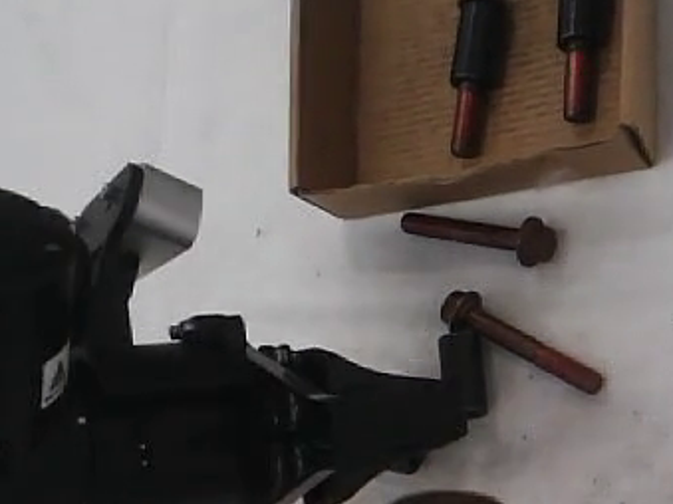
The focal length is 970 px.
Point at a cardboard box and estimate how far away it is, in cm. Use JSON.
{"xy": [376, 8], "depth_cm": 45.7}
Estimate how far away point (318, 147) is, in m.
0.43
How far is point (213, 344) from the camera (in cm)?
31.2
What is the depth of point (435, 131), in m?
0.43
